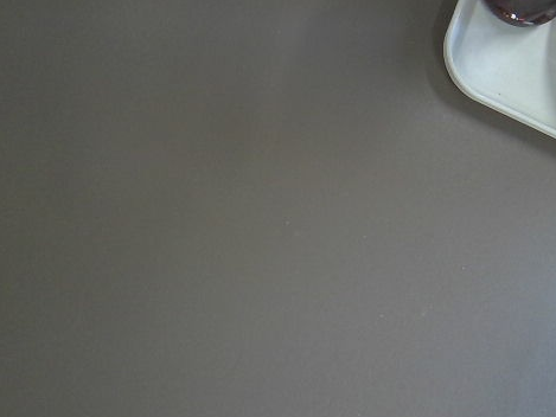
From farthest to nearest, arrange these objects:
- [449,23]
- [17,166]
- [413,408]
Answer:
[449,23]
[413,408]
[17,166]

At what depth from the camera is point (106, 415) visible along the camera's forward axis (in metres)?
0.304

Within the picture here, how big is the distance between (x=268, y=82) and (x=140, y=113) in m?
0.077

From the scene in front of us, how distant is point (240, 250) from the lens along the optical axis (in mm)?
323

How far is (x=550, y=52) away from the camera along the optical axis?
1.204 feet

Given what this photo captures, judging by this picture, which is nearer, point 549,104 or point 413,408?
point 413,408

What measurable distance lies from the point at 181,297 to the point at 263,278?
48 millimetres

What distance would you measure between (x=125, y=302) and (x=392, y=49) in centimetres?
22.4

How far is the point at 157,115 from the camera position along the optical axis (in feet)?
1.054

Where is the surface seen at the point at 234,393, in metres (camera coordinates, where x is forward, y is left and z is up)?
(0.316, 0.025, -0.106)

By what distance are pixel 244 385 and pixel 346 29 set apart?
0.225 meters

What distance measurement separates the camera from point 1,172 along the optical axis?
0.305 metres

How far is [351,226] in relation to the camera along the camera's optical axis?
1.099 ft

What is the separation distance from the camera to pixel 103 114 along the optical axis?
317 mm

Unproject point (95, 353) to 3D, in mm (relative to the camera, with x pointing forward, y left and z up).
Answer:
(305, 99, -79)

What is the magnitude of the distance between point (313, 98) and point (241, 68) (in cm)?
4.7

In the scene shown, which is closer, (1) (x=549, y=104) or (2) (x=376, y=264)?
(2) (x=376, y=264)

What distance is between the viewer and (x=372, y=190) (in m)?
0.339

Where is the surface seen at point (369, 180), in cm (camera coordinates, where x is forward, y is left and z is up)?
(33.9, -5.7, 1.7)

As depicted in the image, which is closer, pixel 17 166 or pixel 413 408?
pixel 17 166

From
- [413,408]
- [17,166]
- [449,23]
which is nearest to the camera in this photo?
[17,166]

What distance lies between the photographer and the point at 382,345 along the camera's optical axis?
1.090 ft

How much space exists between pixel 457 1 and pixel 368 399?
10.27 inches
